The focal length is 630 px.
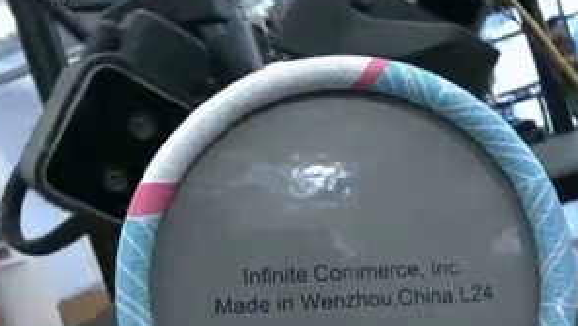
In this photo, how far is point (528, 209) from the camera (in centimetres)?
8.7

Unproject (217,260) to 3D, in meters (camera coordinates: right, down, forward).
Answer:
(-0.010, 0.014, 0.087)

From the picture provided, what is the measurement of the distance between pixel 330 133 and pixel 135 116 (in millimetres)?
107

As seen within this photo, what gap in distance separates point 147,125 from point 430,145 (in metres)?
0.114

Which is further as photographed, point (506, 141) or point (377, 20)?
point (377, 20)

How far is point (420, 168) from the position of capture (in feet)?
0.293

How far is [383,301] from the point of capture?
0.086m

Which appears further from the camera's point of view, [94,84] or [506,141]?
[94,84]

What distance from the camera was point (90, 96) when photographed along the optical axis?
17.9 centimetres

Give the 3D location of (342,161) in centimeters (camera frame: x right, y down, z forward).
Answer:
(0.7, 0.0, 9.0)

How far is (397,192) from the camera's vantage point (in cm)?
8.9

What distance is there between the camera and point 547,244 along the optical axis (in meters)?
0.086

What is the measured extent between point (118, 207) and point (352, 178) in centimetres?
10.9

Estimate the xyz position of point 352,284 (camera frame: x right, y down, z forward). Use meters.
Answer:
(0.009, 0.017, 0.087)

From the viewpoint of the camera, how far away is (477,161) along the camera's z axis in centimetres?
8.9

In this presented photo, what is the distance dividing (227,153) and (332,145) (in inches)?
0.59

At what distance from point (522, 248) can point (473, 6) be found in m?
0.128

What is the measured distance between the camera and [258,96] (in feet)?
0.293

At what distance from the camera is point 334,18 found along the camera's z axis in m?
0.181

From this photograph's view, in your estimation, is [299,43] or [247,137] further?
[299,43]
